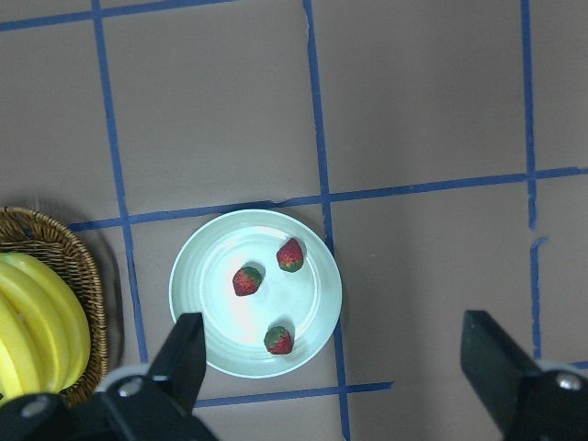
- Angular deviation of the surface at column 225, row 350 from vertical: 64°
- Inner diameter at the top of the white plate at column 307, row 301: 19 centimetres
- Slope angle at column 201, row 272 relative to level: 14°
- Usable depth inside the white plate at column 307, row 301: 2 centimetres
